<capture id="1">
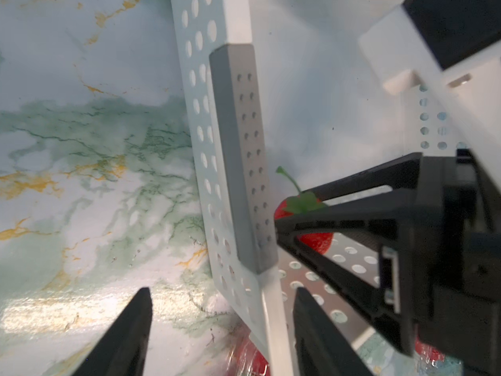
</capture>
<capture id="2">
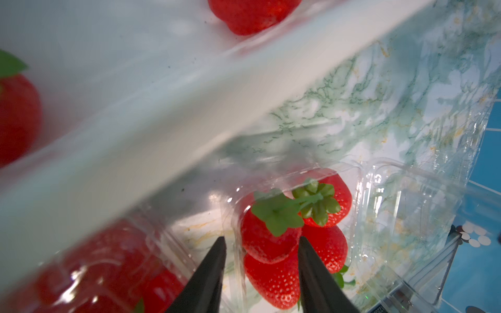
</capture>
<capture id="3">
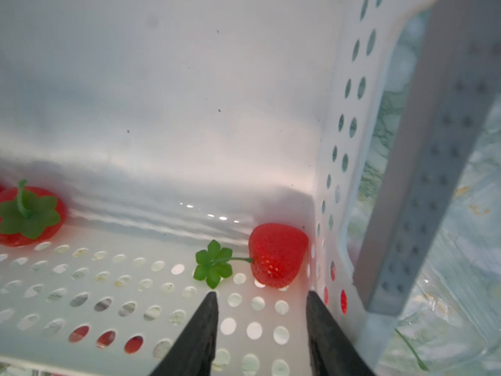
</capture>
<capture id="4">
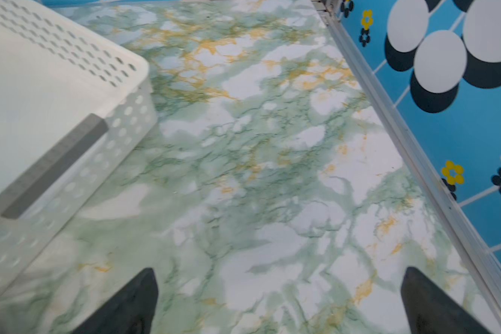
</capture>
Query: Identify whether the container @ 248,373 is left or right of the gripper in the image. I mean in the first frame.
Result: right
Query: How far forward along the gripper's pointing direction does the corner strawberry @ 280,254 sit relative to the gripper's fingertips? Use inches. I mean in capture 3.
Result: 1.6
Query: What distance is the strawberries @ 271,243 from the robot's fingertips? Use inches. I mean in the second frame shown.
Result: 0.4
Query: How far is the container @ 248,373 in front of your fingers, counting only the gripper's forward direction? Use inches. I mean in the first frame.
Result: 1.7
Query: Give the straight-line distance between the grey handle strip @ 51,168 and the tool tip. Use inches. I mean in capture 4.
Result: 7.2
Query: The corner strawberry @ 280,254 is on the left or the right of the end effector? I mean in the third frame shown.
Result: right
